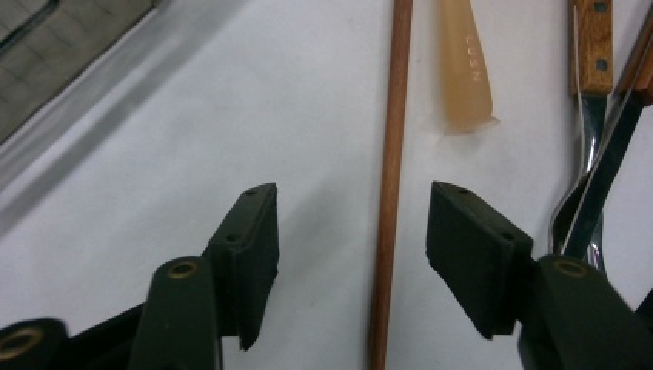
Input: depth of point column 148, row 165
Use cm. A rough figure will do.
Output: ~13 centimetres.
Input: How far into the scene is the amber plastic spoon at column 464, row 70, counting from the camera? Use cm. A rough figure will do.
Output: ~13 centimetres.
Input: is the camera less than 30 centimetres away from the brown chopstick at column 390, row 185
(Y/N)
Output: Y.
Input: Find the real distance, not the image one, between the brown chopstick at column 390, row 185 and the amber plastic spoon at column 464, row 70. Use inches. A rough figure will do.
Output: ~2 inches.
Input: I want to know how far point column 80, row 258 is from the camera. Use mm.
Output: ~127 millimetres.
